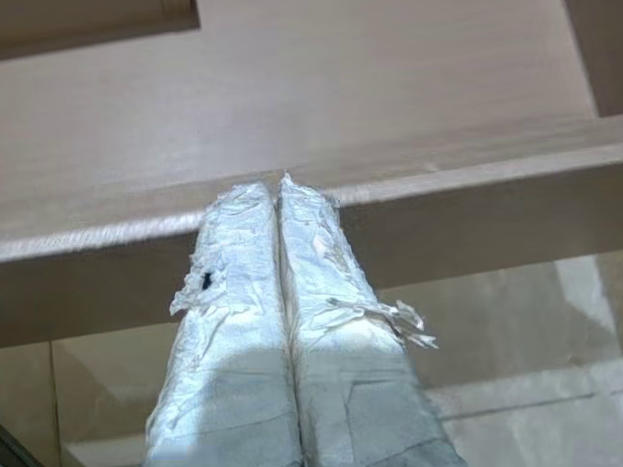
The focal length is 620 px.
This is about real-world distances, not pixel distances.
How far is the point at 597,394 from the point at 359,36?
434 mm

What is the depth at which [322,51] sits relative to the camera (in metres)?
0.430

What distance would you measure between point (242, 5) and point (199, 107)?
0.083 metres

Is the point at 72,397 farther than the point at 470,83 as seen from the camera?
Yes

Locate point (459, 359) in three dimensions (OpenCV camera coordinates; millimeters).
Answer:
(144, 127, 640)

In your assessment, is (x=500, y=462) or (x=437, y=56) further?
(x=500, y=462)

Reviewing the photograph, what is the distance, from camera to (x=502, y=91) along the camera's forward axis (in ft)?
1.412

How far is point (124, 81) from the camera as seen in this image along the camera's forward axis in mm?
415

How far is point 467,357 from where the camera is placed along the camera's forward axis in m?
0.641

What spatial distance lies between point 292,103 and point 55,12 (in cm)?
17.1

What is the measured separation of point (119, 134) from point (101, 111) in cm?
2.1

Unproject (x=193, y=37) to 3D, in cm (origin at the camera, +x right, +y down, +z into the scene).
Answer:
(-8.5, -13.9, 42.6)

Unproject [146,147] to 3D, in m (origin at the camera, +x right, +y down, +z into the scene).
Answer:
(-0.114, -0.059, 0.408)

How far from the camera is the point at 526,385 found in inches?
25.06

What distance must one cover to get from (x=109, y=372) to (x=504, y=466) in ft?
1.311

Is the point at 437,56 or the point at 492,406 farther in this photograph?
the point at 492,406

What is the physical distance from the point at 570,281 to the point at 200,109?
0.444 m

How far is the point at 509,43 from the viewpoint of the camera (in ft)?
1.437

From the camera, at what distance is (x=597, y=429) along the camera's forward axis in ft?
2.062

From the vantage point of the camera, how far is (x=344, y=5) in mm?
439

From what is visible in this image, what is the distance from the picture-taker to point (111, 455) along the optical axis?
0.587 meters
